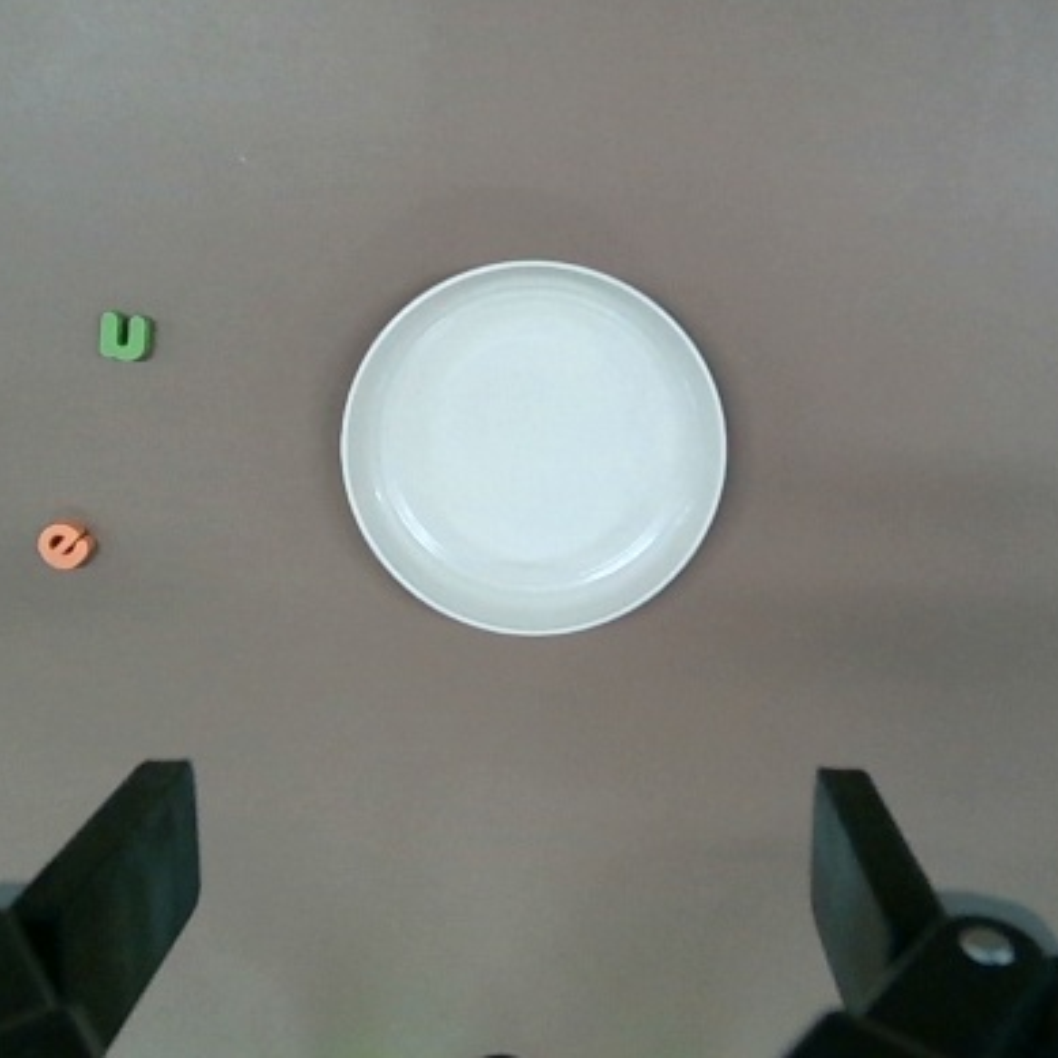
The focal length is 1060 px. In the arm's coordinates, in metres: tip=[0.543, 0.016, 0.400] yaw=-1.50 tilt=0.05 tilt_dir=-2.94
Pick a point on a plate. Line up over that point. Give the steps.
Plate: at (531, 431)
Where the gripper would land: (550, 397)
Error right in the picture ≈ -0.010 m
Error up in the picture ≈ -0.018 m
Picture right, in the arm's axes = (cos(yaw), sin(yaw)) = (cos(-1.50), sin(-1.50)) = (0.071, -0.997)
Picture up, in the arm's axes = (-sin(yaw), cos(yaw)) = (0.997, 0.071)
Move = error right × picture right + error up × picture up = -0.010 × (0.071, -0.997) + (-0.018) × (0.997, 0.071) = (-0.019, 0.009) m
Target = tip + move = (0.543, 0.016) + (-0.019, 0.009) = (0.524, 0.025) m
Length of the move = √((-0.019)² + 0.009²) = 0.021 m
Already lined up (within 0.02 m)? 0.021 ≥ 0.02, so no
